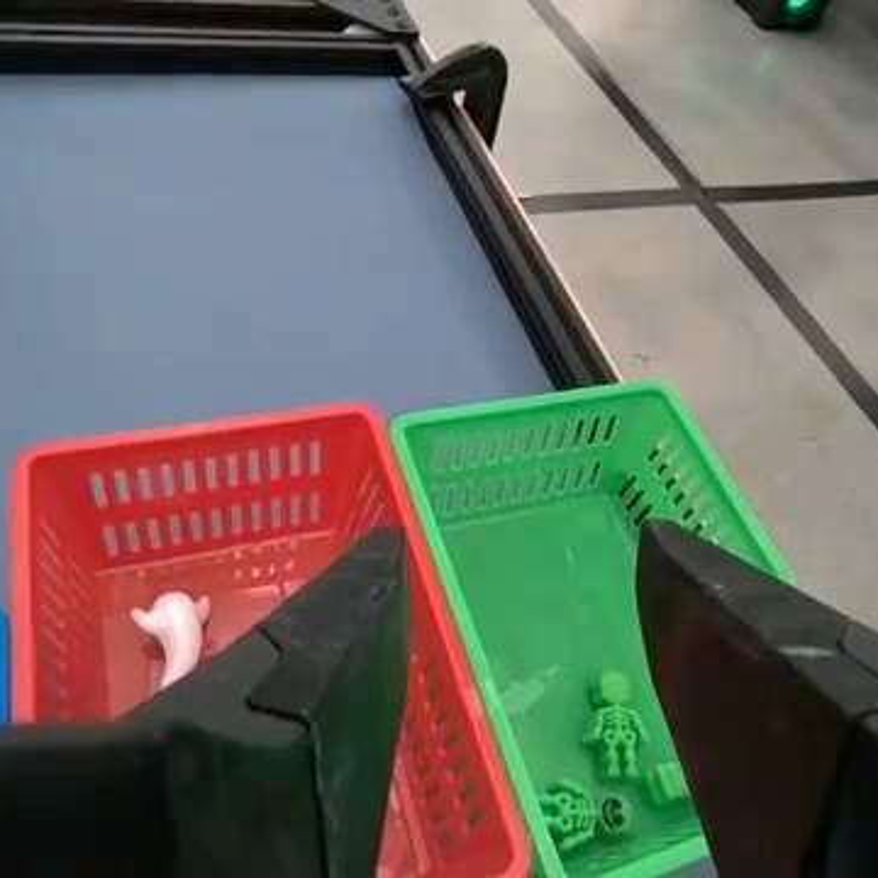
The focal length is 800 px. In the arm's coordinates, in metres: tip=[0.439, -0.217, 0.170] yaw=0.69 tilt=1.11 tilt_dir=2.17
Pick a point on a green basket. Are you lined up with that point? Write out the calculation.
Green basket: pixel (525, 464)
Where the gripper would land if it went straight down: below the picture
Gap right in the picture ≈ 0.046 m
Gap up in the picture ≈ 0.139 m
Picture right, in the arm's axes = (cos(yaw), sin(yaw)) = (cos(0.69), sin(0.69)) = (0.771, 0.637)
Picture up, in the arm's axes = (-sin(yaw), cos(yaw)) = (-0.637, 0.771)
Move = gap right · picture right + gap up · picture up = 0.046 · (0.771, 0.637) + 0.139 · (-0.637, 0.771) = (-0.053, 0.136) m
New position = tip + move = (0.439, -0.217) + (-0.053, 0.136) = (0.386, -0.081) m
Distance to move = √((-0.053)² + 0.136²) = 0.146 m
Lined up (within 0.02 m)? 0.146 ≥ 0.02, so no
